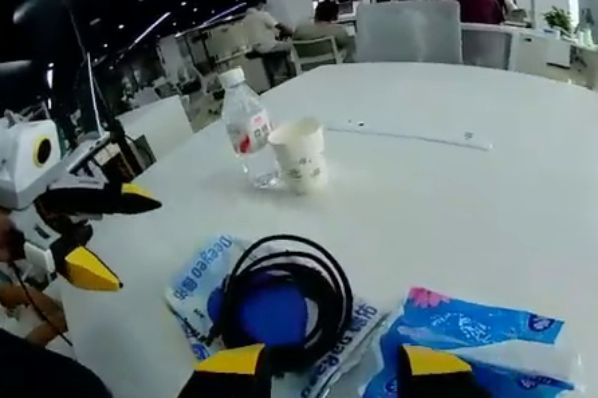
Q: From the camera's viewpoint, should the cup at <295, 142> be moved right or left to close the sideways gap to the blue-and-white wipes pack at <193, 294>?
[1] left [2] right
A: 1
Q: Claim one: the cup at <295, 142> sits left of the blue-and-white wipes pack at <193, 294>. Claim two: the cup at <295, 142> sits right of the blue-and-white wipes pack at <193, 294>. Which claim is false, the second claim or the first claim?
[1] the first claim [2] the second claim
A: 1
